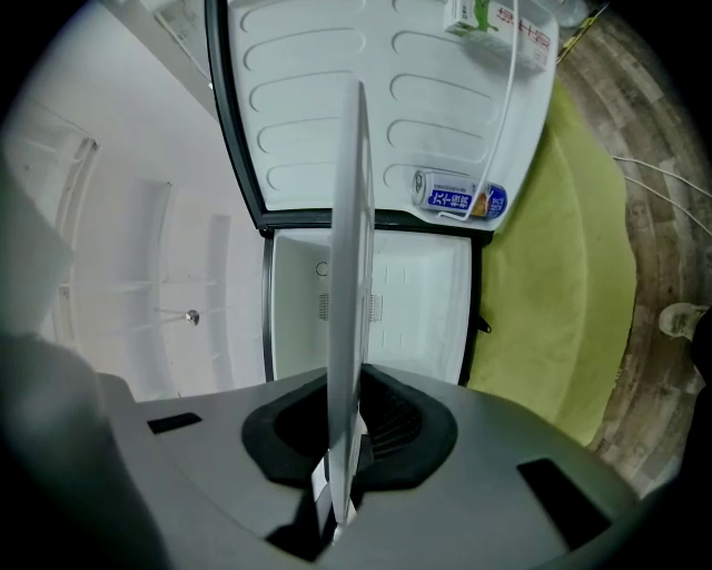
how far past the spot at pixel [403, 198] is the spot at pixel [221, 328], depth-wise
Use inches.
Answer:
About 82.0 inches.
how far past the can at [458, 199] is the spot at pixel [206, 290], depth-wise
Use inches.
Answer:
About 72.3 inches.
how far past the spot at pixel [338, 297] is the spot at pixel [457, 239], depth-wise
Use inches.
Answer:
About 9.7 inches.
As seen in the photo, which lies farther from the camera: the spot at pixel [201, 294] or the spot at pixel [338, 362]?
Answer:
The spot at pixel [201, 294] lies farther out.
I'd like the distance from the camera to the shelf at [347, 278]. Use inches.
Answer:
2.6 inches, roughly.
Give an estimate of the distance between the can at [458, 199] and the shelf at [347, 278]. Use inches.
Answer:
Looks like 7.9 inches.
